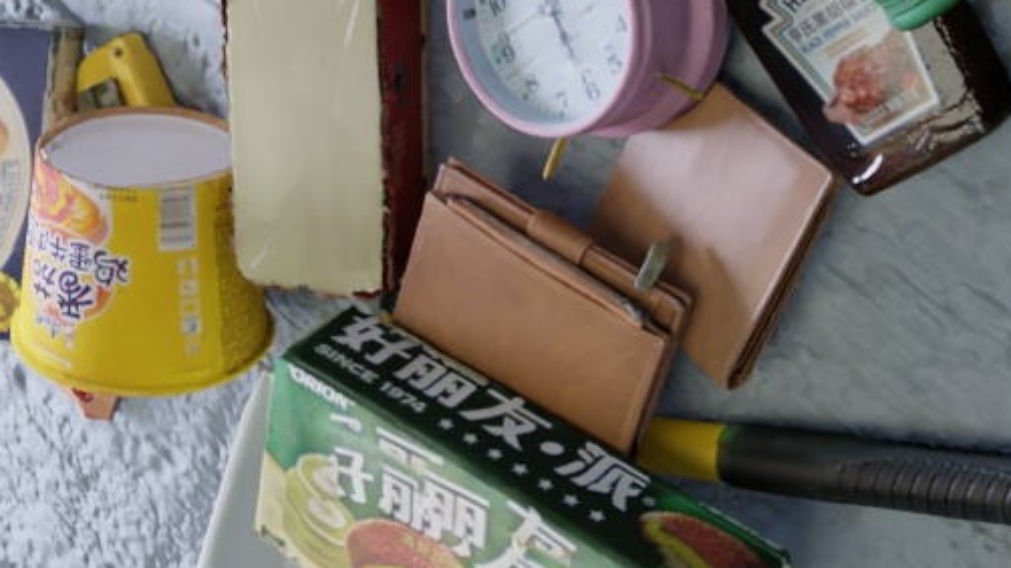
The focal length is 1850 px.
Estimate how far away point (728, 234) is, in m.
0.782
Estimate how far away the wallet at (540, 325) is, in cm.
82.4
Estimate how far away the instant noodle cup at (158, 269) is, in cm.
94.7
